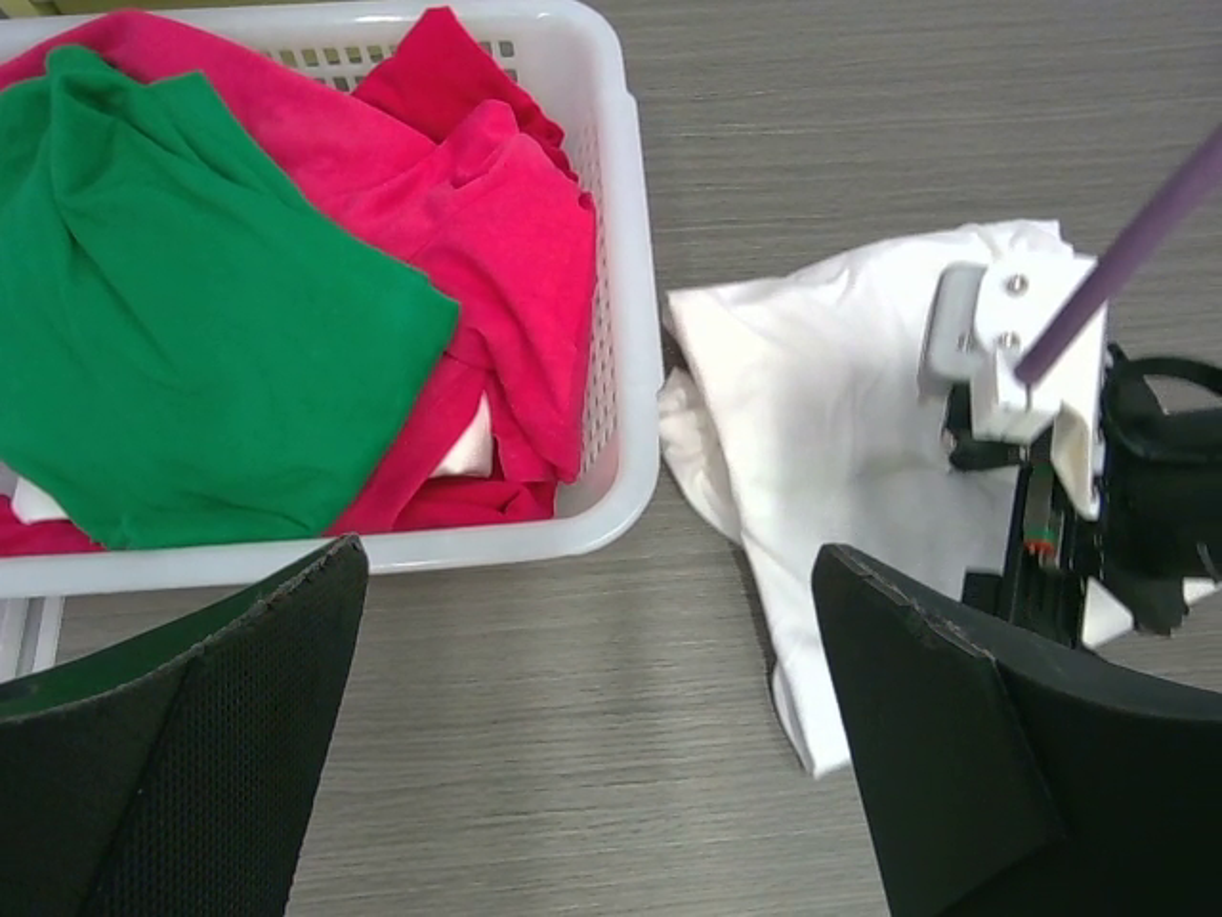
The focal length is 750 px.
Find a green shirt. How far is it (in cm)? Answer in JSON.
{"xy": [218, 358], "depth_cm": 28.5}
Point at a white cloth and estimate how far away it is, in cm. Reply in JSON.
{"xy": [799, 440], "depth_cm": 35.5}
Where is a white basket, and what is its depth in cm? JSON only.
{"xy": [558, 46], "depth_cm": 35.0}
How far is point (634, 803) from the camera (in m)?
0.332
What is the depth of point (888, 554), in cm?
35.2
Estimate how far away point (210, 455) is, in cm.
29.2
